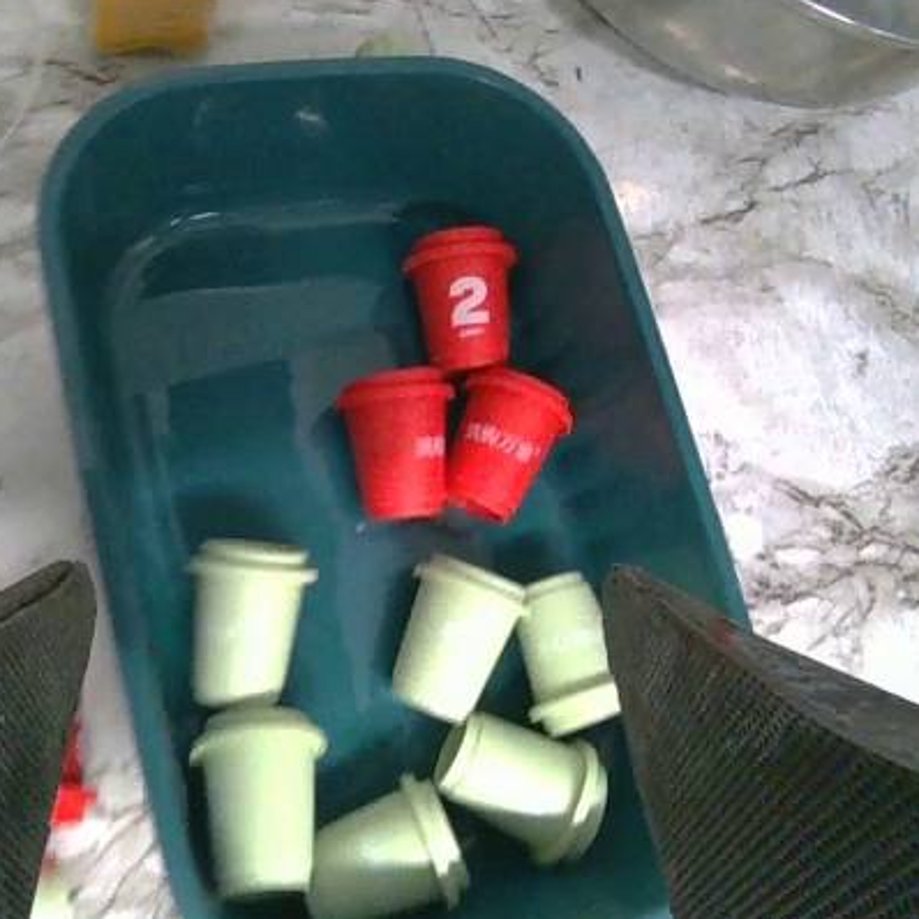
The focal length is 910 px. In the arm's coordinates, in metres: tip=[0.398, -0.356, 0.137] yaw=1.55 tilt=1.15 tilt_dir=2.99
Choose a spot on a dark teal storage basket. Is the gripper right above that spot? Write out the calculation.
Dark teal storage basket: pixel (234, 211)
Where the gripper would land: (230, 634)
Gap right in the picture ≈ -0.001 m
Gap up in the picture ≈ 0.139 m
Picture right, in the arm's axes = (cos(yaw), sin(yaw)) = (cos(1.55), sin(1.55)) = (0.021, 1.000)
Picture up, in the arm's axes = (-sin(yaw), cos(yaw)) = (-1.000, 0.021)
Move = gap right × picture right + gap up × picture up = -0.001 × (0.021, 1.000) + 0.139 × (-1.000, 0.021) = (-0.139, 0.002) m
Target = tip + move = (0.398, -0.356) + (-0.139, 0.002) = (0.259, -0.354) m
Length of the move = √((-0.139)² + 0.002²) = 0.139 m
Lined up (within 0.02 m)? 0.139 ≥ 0.02, so no
